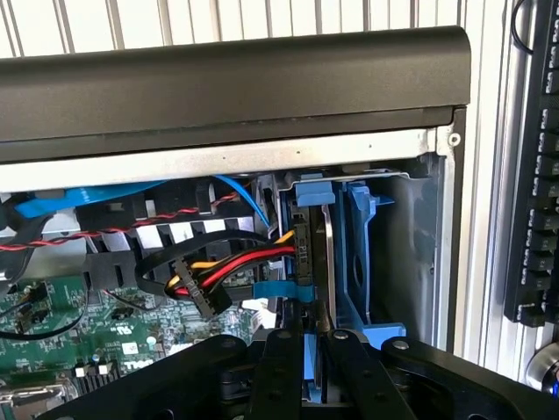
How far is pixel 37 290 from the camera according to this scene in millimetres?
295

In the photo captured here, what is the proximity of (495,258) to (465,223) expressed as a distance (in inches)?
2.05

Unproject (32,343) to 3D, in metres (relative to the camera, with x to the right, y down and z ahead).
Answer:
(-0.228, 0.124, 0.313)

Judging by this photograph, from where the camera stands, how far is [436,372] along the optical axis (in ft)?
0.30

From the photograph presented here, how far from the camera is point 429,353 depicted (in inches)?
3.90

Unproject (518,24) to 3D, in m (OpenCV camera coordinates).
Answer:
(0.201, -0.156, 0.290)

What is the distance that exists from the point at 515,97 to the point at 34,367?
50.6 centimetres

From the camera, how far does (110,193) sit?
14.2cm

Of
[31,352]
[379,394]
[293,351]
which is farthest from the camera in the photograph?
[31,352]

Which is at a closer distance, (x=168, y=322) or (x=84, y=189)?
(x=84, y=189)

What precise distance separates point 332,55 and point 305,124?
0.088 feet

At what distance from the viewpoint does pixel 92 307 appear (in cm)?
30.8

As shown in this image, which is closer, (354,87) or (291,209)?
(354,87)

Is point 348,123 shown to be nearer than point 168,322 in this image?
Yes

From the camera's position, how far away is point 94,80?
0.12 metres

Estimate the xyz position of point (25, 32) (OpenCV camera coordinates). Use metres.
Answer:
(-0.203, -0.142, 0.274)

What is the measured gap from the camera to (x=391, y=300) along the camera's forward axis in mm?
221

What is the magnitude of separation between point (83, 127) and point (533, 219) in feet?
1.15

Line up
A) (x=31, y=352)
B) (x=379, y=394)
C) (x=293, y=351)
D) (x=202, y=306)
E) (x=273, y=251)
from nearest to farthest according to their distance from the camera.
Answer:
(x=379, y=394)
(x=293, y=351)
(x=202, y=306)
(x=273, y=251)
(x=31, y=352)

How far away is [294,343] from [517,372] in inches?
15.72

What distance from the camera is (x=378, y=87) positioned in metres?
0.13

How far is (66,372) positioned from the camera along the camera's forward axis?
0.32 m
